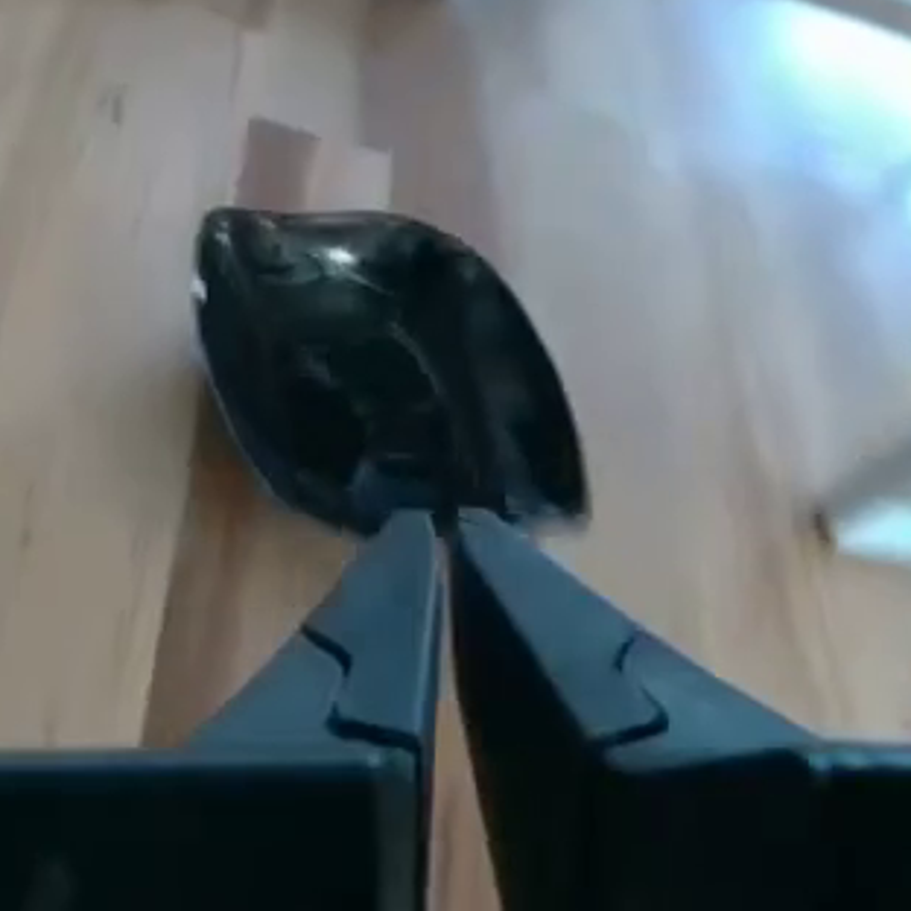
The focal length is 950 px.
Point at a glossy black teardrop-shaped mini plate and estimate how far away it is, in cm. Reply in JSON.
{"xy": [378, 357], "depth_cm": 20.4}
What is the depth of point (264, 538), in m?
0.212
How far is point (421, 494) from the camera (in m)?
0.191
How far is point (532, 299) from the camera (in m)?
0.276
